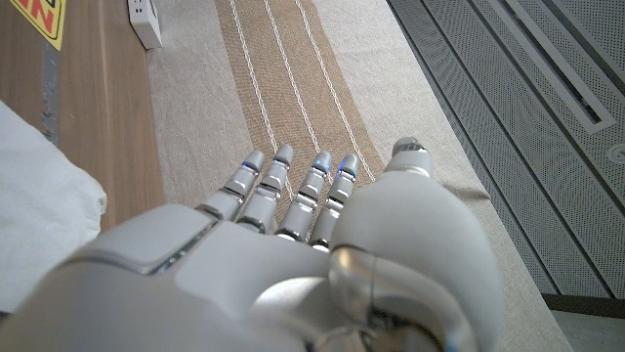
Checking: how far is pixel (566, 270) from my camera right now?
1062 mm.
Work out whether pixel (540, 268) or pixel (243, 96) is the more distant one.
Pixel (540, 268).
At what distance from the camera does pixel (460, 113) appear?
1319 mm.
depth from camera for pixel (437, 23)
1328 mm.
Give me the depth of pixel (437, 31).
1340 mm.
Work out how far pixel (481, 47) is from the camera's viewpoint.
1161 mm.
How long would a straight line from pixel (540, 268) to pixel (481, 47) be?
1133 mm.
How far apart, point to point, are pixel (243, 96) and pixel (437, 31)?
1358 mm.
